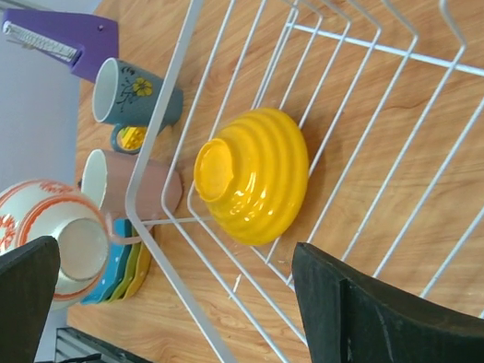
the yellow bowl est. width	0.097 m
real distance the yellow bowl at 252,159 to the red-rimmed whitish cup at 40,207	0.168 m
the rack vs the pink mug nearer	the rack
